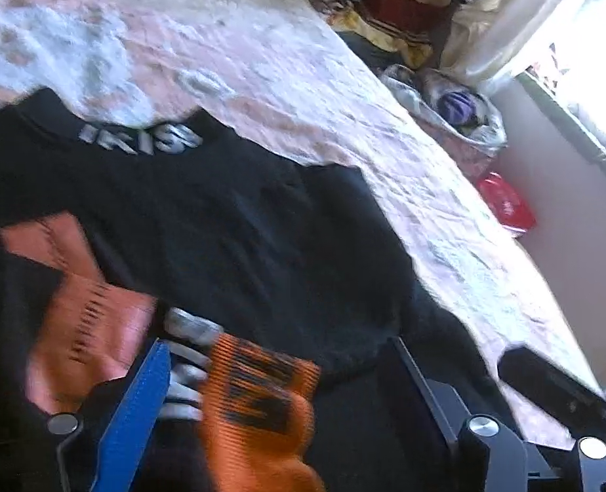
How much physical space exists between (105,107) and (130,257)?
157mm

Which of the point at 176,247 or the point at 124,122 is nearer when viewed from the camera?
the point at 176,247

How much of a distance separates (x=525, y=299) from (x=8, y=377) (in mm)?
481

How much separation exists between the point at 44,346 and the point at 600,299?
176.2 centimetres

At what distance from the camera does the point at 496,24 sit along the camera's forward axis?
1.384 metres

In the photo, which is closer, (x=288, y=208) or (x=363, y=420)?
(x=363, y=420)

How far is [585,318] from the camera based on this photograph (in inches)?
53.05

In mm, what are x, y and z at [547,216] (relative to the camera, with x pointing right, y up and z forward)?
(1046, 125, 1498)

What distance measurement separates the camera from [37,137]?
200 millimetres

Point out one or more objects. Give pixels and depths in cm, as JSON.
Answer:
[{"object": "orange cuff", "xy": [265, 433], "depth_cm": 15.3}, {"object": "small black sweater", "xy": [206, 236], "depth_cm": 22.9}]

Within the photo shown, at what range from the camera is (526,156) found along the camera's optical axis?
61.73 inches

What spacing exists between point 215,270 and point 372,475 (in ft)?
0.452

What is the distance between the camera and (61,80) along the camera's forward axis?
27.1 cm

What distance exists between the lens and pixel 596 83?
4.794ft

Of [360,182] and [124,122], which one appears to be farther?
[360,182]

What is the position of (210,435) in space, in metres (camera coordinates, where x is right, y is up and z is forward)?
(-0.035, -0.074, 0.141)

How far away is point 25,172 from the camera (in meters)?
0.183

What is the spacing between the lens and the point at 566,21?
1.286m
